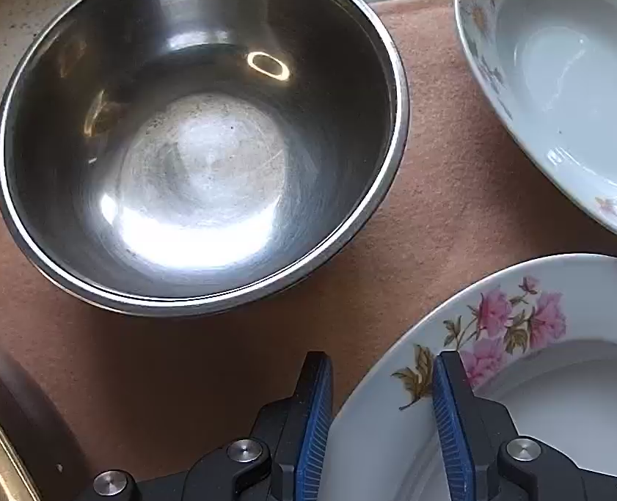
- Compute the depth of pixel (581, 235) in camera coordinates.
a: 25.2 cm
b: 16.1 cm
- b
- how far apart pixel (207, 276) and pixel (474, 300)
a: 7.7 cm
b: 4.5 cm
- a
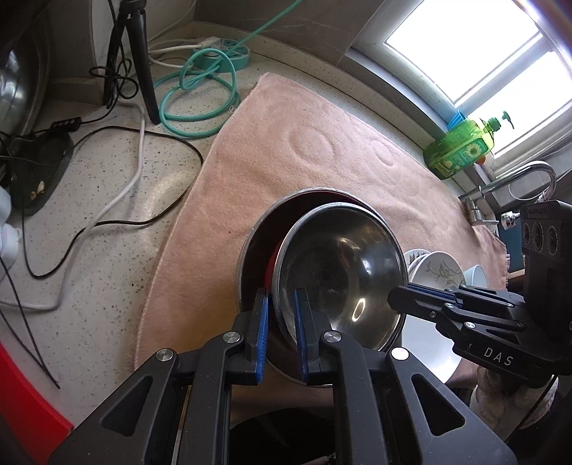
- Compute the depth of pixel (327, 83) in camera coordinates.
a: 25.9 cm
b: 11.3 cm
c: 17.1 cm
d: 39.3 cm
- d
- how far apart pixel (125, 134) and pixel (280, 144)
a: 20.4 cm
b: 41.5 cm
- a
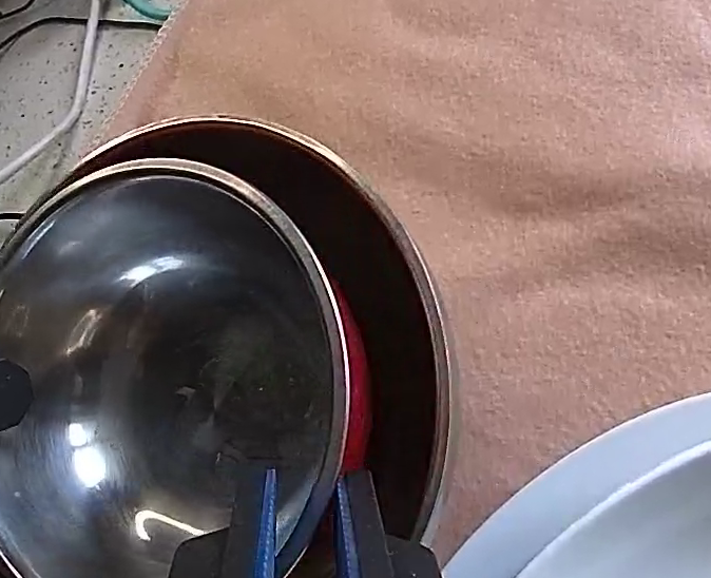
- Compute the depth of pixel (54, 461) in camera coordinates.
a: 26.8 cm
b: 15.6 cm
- b
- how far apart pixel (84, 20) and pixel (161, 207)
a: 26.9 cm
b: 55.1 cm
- a
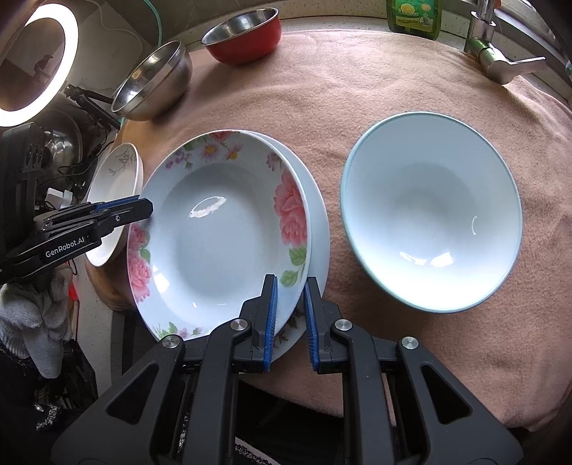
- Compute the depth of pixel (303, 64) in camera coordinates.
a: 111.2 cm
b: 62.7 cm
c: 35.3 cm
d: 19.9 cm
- d
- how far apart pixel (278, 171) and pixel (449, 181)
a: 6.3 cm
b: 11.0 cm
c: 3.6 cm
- b
